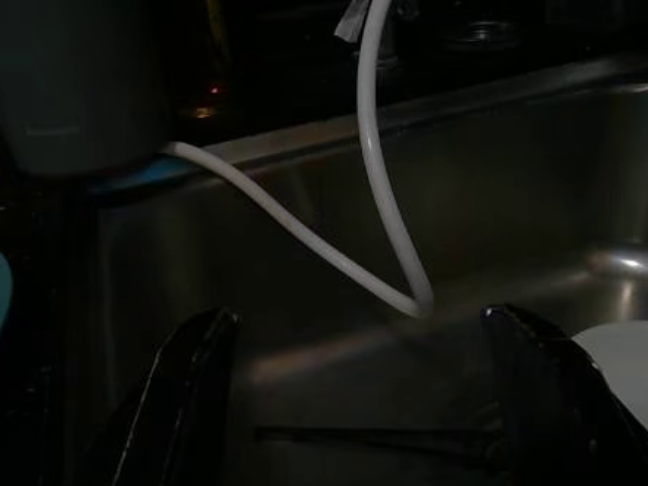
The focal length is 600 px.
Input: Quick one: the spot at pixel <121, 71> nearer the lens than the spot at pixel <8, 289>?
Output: no
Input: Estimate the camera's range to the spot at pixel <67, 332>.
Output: roughly 10.0 inches
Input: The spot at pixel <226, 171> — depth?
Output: roughly 16.6 inches
